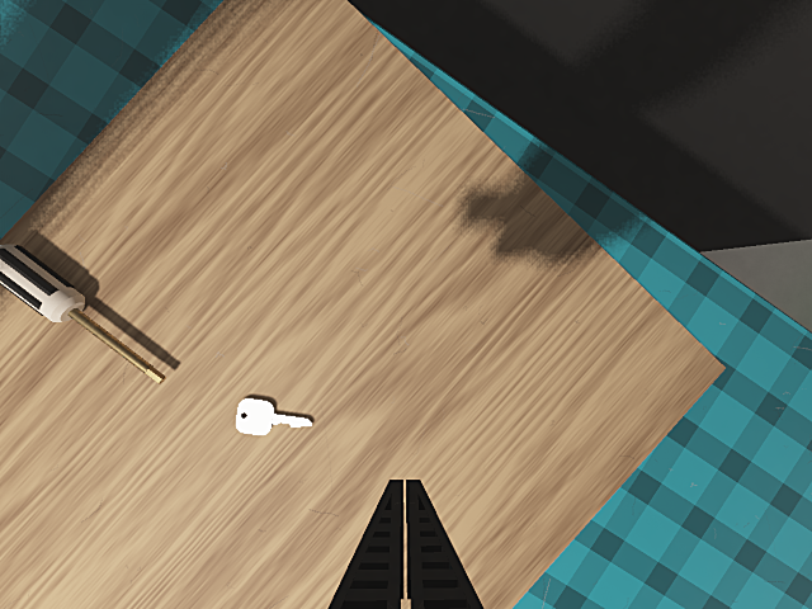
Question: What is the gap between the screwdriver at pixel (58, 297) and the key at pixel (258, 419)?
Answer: 4.4 cm

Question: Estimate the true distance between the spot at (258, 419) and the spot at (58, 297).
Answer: 12.9 cm

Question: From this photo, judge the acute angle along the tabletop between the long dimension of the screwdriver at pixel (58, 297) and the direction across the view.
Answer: 39°

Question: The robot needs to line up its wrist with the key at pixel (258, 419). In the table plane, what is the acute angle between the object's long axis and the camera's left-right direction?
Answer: 9°

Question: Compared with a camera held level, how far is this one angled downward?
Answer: 86°

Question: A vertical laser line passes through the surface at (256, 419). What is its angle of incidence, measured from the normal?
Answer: 0°

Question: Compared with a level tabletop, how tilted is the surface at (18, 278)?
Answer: 7°

